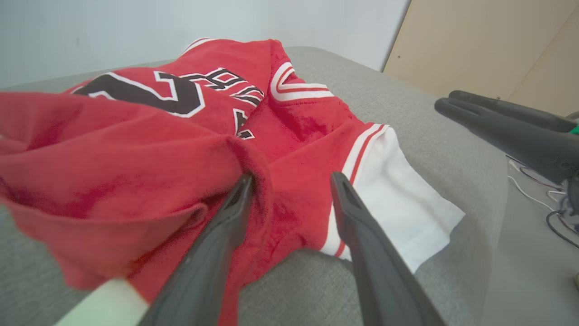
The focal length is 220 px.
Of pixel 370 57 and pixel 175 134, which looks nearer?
pixel 175 134

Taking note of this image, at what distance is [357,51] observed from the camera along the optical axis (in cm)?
95.1

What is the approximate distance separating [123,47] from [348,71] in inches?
17.21

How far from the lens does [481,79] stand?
91.3 cm

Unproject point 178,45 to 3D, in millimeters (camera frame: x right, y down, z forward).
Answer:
(-245, -277, 466)

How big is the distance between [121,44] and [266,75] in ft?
1.190

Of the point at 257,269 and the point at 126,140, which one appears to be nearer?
the point at 126,140

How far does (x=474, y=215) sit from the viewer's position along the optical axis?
0.208 metres

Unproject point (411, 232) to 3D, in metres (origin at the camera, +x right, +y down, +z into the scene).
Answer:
(0.094, 0.046, 0.167)

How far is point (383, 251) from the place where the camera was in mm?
67

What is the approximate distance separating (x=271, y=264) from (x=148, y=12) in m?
0.519

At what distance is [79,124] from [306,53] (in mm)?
464

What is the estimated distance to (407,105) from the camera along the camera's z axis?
1.153 feet

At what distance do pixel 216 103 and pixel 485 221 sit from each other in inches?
10.62

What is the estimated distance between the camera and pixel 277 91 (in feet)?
0.712

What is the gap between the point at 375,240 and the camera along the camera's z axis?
0.071 m

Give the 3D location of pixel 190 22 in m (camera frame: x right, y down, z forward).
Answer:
(-0.215, -0.324, 0.457)

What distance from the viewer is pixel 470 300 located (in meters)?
0.147

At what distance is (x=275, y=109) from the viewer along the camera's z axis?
0.219 m

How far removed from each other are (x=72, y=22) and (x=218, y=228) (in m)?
0.500

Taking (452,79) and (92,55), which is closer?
(92,55)

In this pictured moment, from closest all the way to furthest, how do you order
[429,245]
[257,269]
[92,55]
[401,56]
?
[257,269]
[429,245]
[92,55]
[401,56]

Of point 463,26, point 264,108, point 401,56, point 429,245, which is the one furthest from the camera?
point 401,56
